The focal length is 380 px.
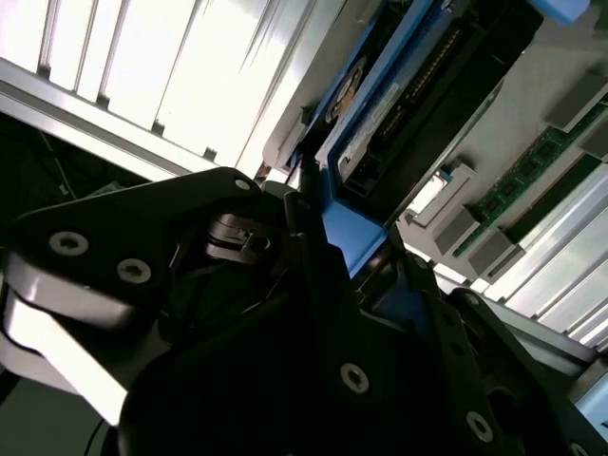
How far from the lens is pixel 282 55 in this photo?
239 millimetres

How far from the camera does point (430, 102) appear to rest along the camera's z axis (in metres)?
0.105

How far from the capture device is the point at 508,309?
0.339m

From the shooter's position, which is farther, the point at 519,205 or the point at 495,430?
the point at 519,205

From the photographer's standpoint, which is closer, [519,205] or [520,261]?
[519,205]

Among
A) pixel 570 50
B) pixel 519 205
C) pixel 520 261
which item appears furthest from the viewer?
pixel 520 261

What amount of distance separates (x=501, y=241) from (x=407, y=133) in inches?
8.33

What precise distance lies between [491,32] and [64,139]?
0.279m

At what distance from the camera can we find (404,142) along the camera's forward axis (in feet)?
0.361

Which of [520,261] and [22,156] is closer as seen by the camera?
[520,261]

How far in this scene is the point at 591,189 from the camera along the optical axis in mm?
280

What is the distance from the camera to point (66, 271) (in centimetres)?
6.2

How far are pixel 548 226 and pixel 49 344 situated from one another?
333 millimetres

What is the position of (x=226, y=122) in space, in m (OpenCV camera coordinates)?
(-0.053, -0.072, 0.260)

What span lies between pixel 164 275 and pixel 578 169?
0.958ft

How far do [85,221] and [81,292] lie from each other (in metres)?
0.017

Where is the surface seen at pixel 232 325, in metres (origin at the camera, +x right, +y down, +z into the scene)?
(-0.014, 0.020, 0.074)

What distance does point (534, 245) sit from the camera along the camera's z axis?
0.305 m

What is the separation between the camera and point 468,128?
4.45 inches

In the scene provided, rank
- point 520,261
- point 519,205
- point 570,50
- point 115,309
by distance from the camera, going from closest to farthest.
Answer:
point 115,309, point 570,50, point 519,205, point 520,261

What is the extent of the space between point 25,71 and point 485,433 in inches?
12.31

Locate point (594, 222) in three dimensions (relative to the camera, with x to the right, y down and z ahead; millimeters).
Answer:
(231, -3, 294)

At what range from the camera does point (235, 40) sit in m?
0.235
